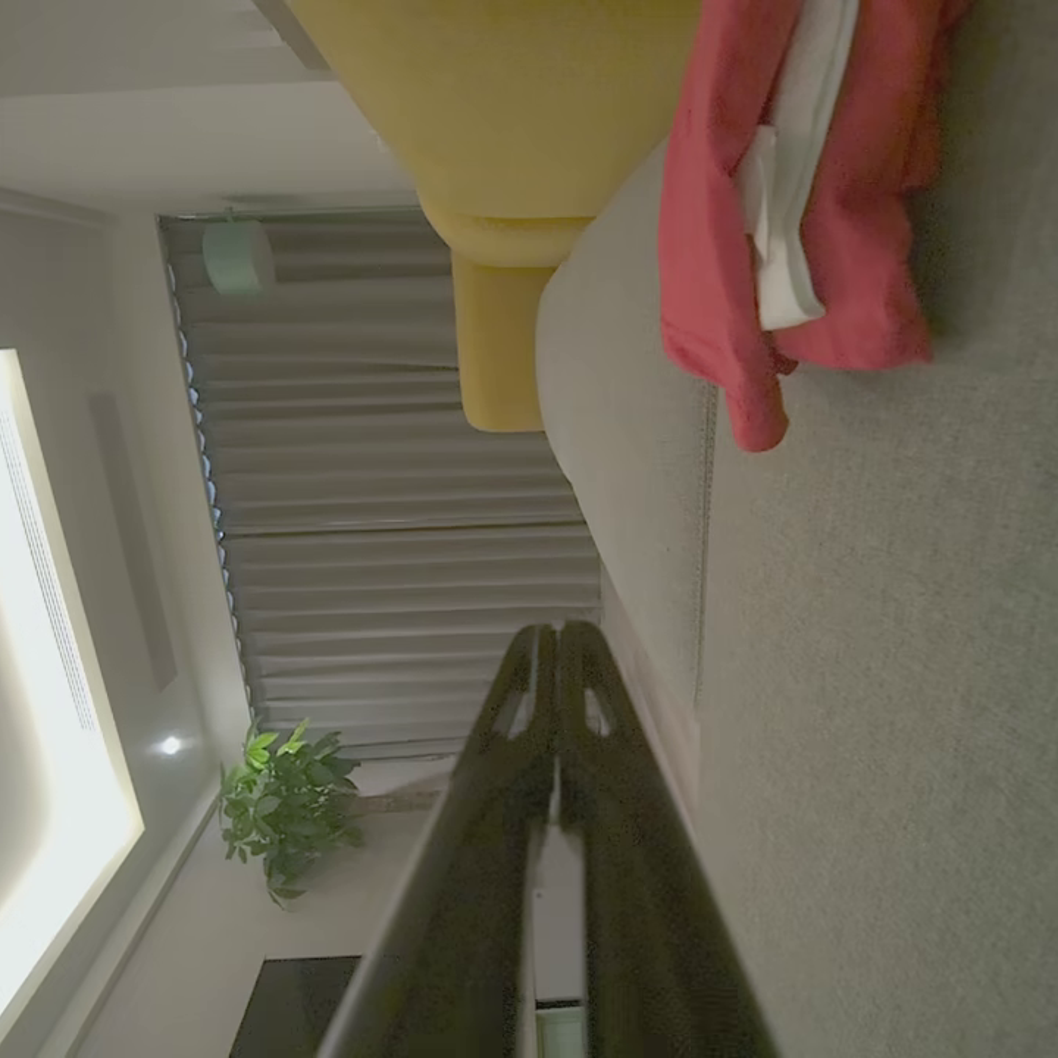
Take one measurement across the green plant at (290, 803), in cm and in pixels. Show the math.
True size ≈ 74.7 cm
Edges: (226, 857), (345, 758)
Apparent size = √((345 − 226)² + (857 − 758)²) = 155 px
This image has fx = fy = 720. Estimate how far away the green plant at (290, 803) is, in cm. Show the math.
Distance from the camera = focal length × true size ÷ apparent size = 720 × 74.7 ÷ 155 = 347.0 cm
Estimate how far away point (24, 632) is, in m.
2.894
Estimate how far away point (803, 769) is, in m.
0.270
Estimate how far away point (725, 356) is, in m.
0.212
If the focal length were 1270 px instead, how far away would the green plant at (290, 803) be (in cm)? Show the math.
Distance from the camera = focal length × true size ÷ apparent size = 1270 × 74.7 ÷ 155 = 612.1 cm
